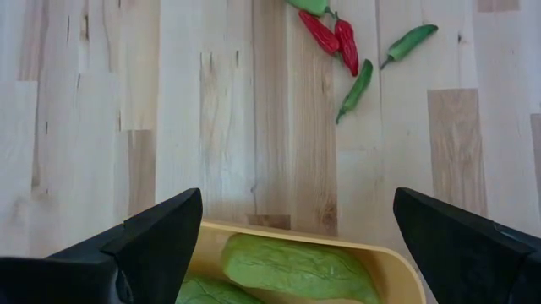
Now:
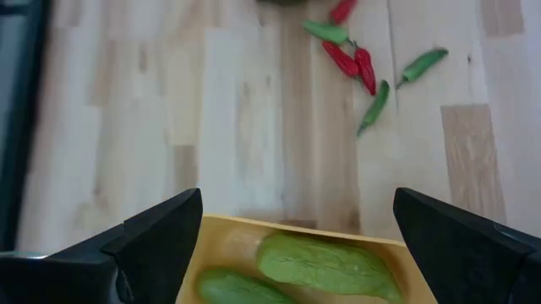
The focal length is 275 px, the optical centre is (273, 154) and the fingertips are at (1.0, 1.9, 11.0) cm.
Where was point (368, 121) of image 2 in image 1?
[348, 106]
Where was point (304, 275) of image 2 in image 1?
[275, 280]
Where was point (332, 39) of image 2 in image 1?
[310, 8]
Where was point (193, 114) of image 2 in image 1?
[149, 94]
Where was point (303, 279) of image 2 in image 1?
[274, 284]
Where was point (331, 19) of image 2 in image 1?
out of view
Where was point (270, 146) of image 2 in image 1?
[239, 132]
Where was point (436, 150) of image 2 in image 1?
[420, 138]
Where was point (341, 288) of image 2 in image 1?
[315, 293]
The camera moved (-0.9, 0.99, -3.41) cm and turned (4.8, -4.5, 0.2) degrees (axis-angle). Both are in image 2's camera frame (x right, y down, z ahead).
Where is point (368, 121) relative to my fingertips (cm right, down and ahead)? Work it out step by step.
In image 1: (348, 106)
Lens distortion: small
Corrected for the turn = (348, 106) rotated by (-4.8, 4.5, -0.2) degrees = (371, 128)
Shift in y = 128 - 121 = 7 px, too small to triangulate
Depth by eye ~ 28.2 cm
Right of the camera = (x - centre x) * depth / focal length = (368 - 273) * 28.2 / 275 = 9.7 cm
Down from the camera = (y - centre y) * depth / focal length = (121 - 154) * 28.2 / 275 = -3.4 cm
From the fingertips = (right, down, depth) - fingertips = (9.7, -3.4, 28.2) - (1.0, 1.9, 11.0) = (8.7, -5.3, 17.2) cm
If I closed now, would that point be between the fingertips? no
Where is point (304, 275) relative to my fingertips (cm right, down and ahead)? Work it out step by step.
In image 1: (275, 280)
Lens distortion: small
Corrected for the turn = (275, 280) rotated by (-4.8, 4.5, -0.2) degrees = (298, 310)
Shift in y = 310 - 275 = 35 px
Pixels from centre = 310 - 154 = 156 px
Depth = (focal length * move down - pixels from centre * move ahead) / shift = (275 * 0.99 - 156 * (-3.41)) / 35 = (272.25 - (-531.96)) / 35 = 804.21 / 35 = 23.0 cm
Right of the camera = (x - centre x) * depth / focal length = (304 - 273) * 23.0 / 275 = 2.6 cm
Down from the camera = (y - centre y) * depth / focal length = (275 - 154) * 23.0 / 275 = 10.1 cm
From the fingertips = (right, down, depth) - fingertips = (2.6, 10.1, 23.0) - (1.0, 1.9, 11.0) = (1.6, 8.2, 12.0) cm
If I closed now, would that point be between the fingertips? no
